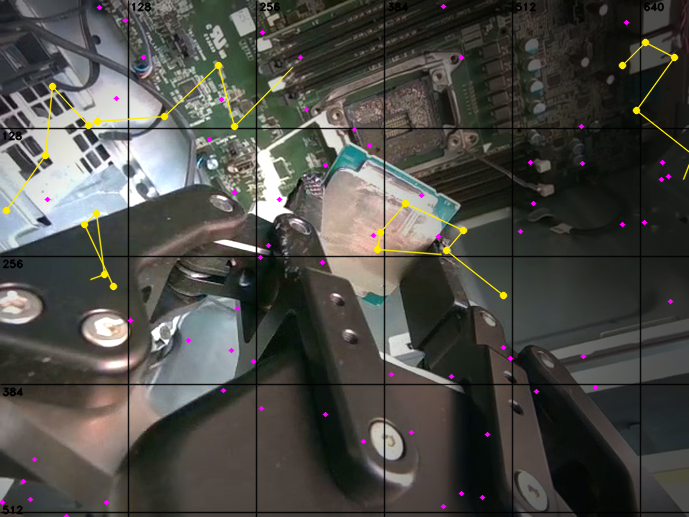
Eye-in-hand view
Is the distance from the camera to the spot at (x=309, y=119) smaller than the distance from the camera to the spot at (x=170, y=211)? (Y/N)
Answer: N.
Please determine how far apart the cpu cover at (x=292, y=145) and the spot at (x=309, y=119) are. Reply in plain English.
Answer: About 2.3 centimeters, straight-line.
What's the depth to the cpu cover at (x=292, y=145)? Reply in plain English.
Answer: It's 30.5 centimeters away.
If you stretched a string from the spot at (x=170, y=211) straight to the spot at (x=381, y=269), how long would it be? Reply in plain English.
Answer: It comes to 8.3 centimeters.
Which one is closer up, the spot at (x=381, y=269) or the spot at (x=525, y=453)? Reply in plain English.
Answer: It's the spot at (x=525, y=453).
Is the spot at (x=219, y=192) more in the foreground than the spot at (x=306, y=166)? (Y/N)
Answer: Y.
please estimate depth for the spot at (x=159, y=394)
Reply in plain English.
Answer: The depth is 31.2 centimeters.
